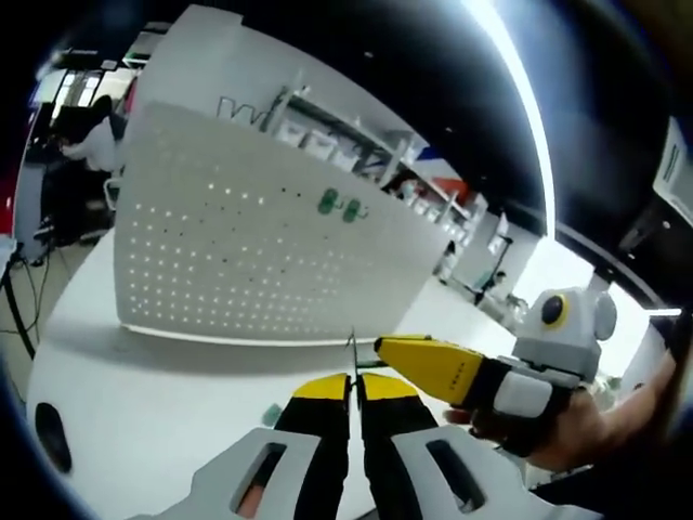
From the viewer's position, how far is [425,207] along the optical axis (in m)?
3.46

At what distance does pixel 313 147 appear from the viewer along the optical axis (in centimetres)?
201.5

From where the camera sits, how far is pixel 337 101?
2447mm

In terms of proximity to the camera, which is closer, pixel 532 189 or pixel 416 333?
pixel 416 333

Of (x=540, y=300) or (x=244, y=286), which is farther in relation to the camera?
(x=244, y=286)

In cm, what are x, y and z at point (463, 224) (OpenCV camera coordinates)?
(240.2, -85.0, 439.5)

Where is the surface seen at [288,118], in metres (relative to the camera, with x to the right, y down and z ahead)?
(-0.702, -1.671, 2.182)

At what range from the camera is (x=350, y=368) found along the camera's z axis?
1.633 ft

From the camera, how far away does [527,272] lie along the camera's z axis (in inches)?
163.92

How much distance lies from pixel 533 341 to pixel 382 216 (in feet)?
1.16

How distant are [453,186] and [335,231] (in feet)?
14.97

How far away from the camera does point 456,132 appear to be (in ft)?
9.35

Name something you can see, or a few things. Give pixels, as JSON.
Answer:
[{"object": "hook", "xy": [354, 355]}]

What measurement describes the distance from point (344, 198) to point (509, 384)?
0.35 metres

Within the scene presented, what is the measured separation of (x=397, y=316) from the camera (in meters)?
0.66

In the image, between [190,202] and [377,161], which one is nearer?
[190,202]

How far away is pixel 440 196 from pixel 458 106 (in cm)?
154.4

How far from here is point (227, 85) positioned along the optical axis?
1682mm
